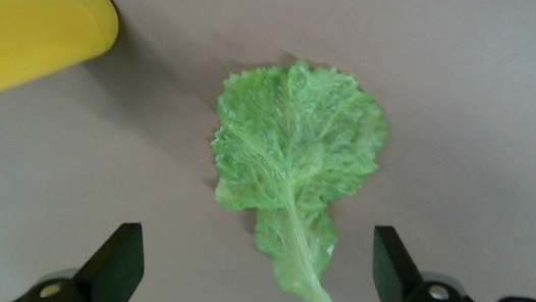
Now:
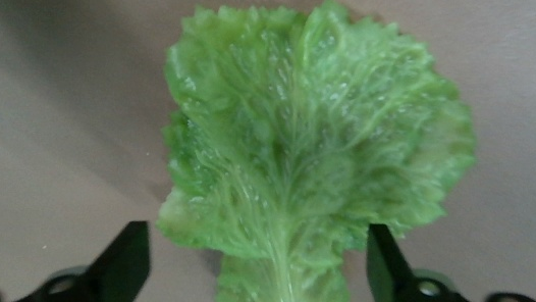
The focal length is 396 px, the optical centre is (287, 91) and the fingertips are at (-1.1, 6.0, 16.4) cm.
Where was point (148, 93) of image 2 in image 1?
[200, 123]
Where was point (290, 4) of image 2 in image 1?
[278, 63]
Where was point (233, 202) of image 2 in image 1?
[259, 179]
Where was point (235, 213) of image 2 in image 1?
[261, 185]
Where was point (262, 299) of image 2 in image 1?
[283, 234]
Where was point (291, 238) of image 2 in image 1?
[296, 194]
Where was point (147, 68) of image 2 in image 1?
[198, 108]
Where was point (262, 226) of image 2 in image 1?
[278, 189]
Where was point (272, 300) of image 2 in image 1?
[289, 233]
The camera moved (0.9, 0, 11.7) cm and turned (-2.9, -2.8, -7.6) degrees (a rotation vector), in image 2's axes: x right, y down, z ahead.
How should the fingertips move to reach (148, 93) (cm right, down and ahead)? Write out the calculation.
Same point in image 1: (200, 123)
Lens distortion: small
Corrected for the turn = (200, 123) rotated by (2.9, 2.8, 7.6) degrees = (218, 92)
Parallax in x = 218 - 148 = 70 px
Pixels from centre = 218 - 287 = -69 px
Depth = (focal length · move right - pixels from centre · move ahead) / parallax = (396 · 0.9 - (-69) · 11.7) / 70 = (356.4 - (-807.3)) / 70 = 1163.7 / 70 = 16.6 cm
Right of the camera = (x - centre x) · depth / focal length = (148 - 287) · 16.6 / 396 = -5.8 cm
Down from the camera = (y - centre y) · depth / focal length = (93 - 91) · 16.6 / 396 = 0.1 cm
From the fingertips = (right, down, depth) - fingertips = (-5.8, 0.1, 16.6) - (-1.1, 6.0, 16.4) = (-4.7, -5.9, 0.2) cm
Between the fingers? no
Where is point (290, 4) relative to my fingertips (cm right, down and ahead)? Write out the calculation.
Same point in image 1: (278, 63)
Lens distortion: small
Corrected for the turn = (278, 63) rotated by (2.9, 2.8, 7.6) degrees = (302, 43)
Parallax in y = 43 - 4 = 39 px
Pixels from centre = 43 - 91 = -48 px
Depth = (focal length · move down - pixels from centre · move ahead) / parallax = (396 · 0 - (-48) · 11.7) / 39 = (0 - (-561.6)) / 39 = 561.6 / 39 = 14.4 cm
Right of the camera = (x - centre x) · depth / focal length = (290 - 287) · 14.4 / 396 = 0.1 cm
Down from the camera = (y - centre y) · depth / focal length = (4 - 91) · 14.4 / 396 = -3.2 cm
From the fingertips = (right, down, depth) - fingertips = (0.1, -3.2, 14.4) - (-1.1, 6.0, 16.4) = (1.2, -9.2, -2.0) cm
Between the fingers? no
